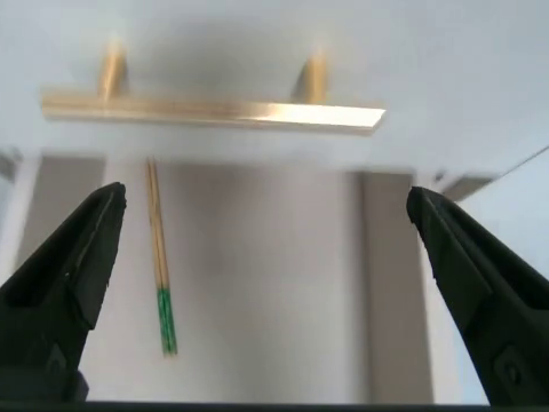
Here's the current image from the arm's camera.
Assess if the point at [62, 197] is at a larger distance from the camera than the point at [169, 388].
nope
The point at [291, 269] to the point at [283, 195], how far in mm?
86 millimetres
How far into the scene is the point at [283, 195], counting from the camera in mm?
440 millimetres
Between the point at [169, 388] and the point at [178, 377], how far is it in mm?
14 millimetres
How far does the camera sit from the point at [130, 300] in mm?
397 millimetres
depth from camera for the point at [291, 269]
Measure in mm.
420 millimetres
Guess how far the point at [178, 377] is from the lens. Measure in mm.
383 millimetres
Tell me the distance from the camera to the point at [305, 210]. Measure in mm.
438 millimetres
